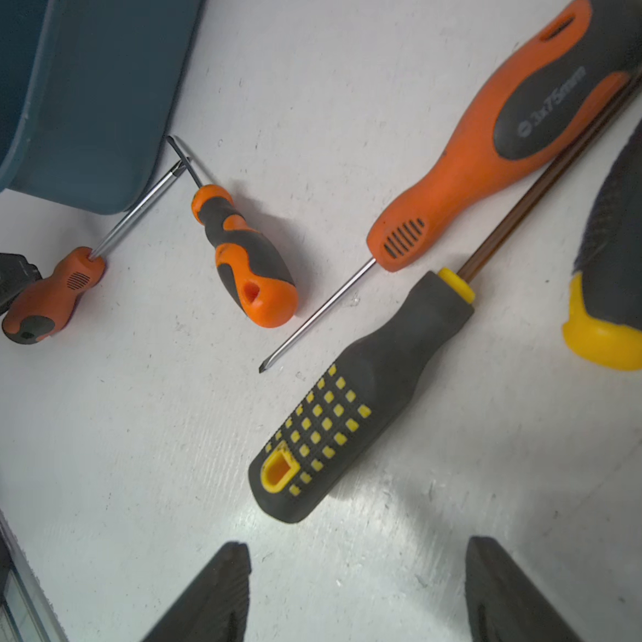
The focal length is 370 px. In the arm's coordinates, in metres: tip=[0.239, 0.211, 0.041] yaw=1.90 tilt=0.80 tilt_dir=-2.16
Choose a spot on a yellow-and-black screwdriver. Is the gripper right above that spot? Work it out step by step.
Yellow-and-black screwdriver: at (359, 394)
Spot straight below the gripper: (398, 519)
Offset right in the image ≈ -0.002 m
Offset up in the image ≈ 0.038 m
Image right, in the arm's axes = (cos(yaw), sin(yaw)) = (cos(1.90), sin(1.90)) = (-0.323, 0.946)
Image up, in the arm's axes = (-sin(yaw), cos(yaw)) = (-0.946, -0.323)
Move = offset right * image right + offset up * image up = -0.002 * (-0.323, 0.946) + 0.038 * (-0.946, -0.323) = (-0.035, -0.014) m
Target = tip + move = (0.239, 0.211) + (-0.035, -0.014) = (0.204, 0.197) m
Length of the move = sqrt((-0.035)^2 + (-0.014)^2) = 0.038 m
Lined up (within 0.02 m)? 0.038 >= 0.02, so no
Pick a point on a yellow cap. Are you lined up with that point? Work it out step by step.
Yellow cap: at (619, 347)
Spot straight below the gripper: (398, 519)
Offset right in the image ≈ 0.060 m
Offset up in the image ≈ 0.047 m
Image right, in the arm's axes = (cos(yaw), sin(yaw)) = (cos(1.90), sin(1.90)) = (-0.323, 0.946)
Image up, in the arm's axes = (-sin(yaw), cos(yaw)) = (-0.946, -0.323)
Move = offset right * image right + offset up * image up = 0.060 * (-0.323, 0.946) + 0.047 * (-0.946, -0.323) = (-0.064, 0.042) m
Target = tip + move = (0.239, 0.211) + (-0.064, 0.042) = (0.175, 0.253) m
Length of the move = sqrt((-0.064)^2 + 0.042^2) = 0.077 m
Lined up (within 0.02 m)? 0.077 >= 0.02, so no
